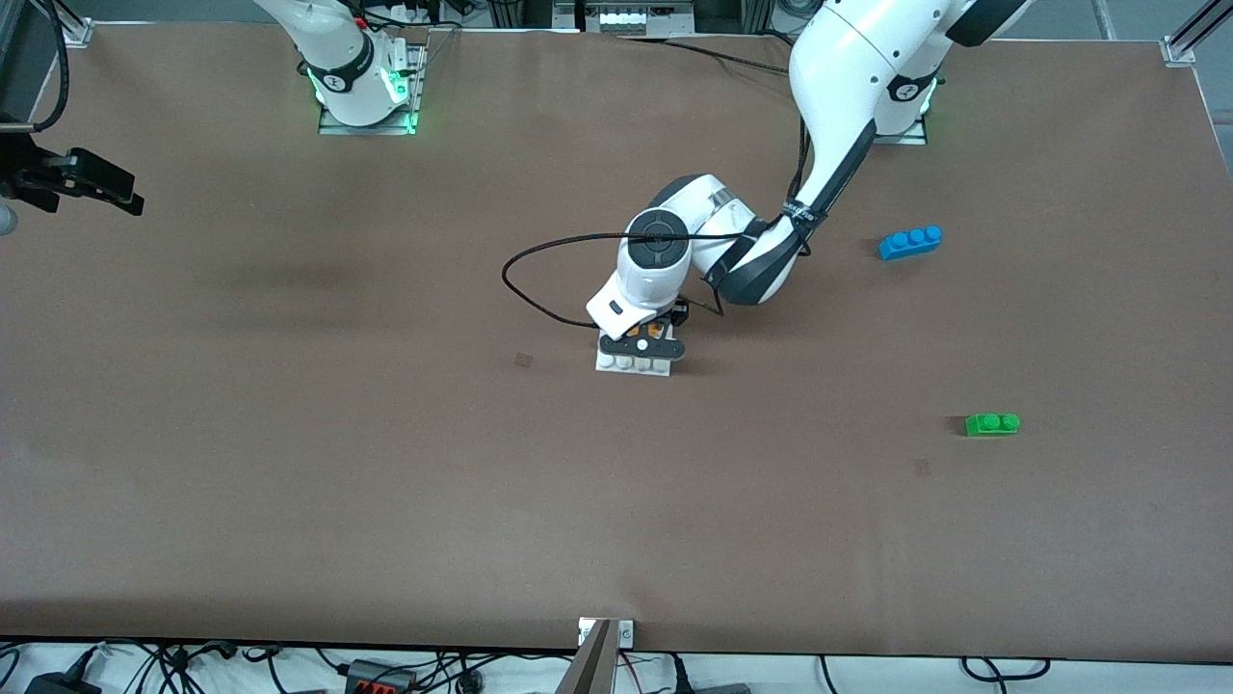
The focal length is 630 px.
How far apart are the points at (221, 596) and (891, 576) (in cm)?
105.4
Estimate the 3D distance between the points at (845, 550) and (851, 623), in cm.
10.6
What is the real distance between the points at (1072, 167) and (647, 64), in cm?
86.9
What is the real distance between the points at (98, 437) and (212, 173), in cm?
52.8
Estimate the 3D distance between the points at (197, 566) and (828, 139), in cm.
110.9
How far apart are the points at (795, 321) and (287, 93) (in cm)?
111.8
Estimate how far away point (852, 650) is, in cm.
95.7
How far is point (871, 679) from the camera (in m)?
0.951
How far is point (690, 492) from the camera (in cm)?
103.8
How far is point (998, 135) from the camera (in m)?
1.265
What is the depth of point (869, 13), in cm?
62.2
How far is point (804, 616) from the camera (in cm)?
97.4
